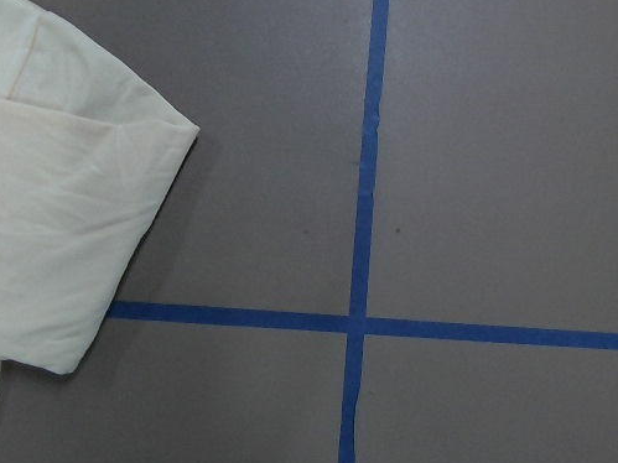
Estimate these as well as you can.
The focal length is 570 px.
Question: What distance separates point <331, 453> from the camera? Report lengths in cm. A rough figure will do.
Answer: 33 centimeters

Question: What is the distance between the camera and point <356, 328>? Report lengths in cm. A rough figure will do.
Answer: 33 centimeters

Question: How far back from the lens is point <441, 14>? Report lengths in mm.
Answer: 350 millimeters

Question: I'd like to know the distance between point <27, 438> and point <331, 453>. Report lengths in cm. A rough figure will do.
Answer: 17 centimeters

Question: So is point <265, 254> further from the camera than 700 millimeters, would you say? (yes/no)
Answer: No

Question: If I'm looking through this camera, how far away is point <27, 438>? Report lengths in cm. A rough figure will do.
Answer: 32 centimeters

